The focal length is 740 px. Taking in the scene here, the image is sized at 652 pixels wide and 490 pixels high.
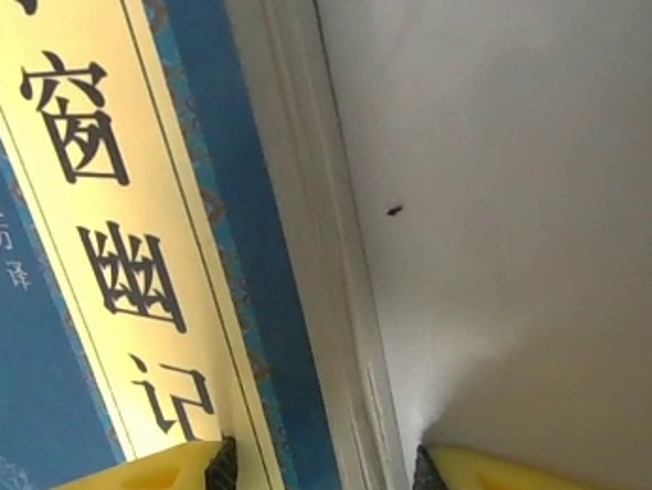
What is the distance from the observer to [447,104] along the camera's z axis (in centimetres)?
6.6

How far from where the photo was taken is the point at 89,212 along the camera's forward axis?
0.275 ft

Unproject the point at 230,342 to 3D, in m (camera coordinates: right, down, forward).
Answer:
(-0.010, 0.010, 0.081)

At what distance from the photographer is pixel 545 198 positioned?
0.216 ft

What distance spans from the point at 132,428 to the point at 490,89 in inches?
2.63

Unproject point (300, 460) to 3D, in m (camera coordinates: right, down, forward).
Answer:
(-0.003, 0.024, 0.086)

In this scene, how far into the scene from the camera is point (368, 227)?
2.98 inches

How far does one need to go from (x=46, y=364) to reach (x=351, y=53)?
0.220 ft

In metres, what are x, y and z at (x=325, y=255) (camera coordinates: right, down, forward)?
(0.000, 0.001, 0.074)

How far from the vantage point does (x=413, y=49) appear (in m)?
0.07

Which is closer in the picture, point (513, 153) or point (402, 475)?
point (513, 153)

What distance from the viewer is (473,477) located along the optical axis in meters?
0.08

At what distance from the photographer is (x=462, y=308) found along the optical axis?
0.08 metres

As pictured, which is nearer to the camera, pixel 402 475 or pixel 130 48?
pixel 130 48

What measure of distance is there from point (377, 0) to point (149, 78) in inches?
0.89

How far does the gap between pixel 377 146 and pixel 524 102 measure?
15 millimetres

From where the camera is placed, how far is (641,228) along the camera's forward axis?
63 mm

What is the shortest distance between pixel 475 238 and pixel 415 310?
0.01m

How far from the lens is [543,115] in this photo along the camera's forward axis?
0.06 meters
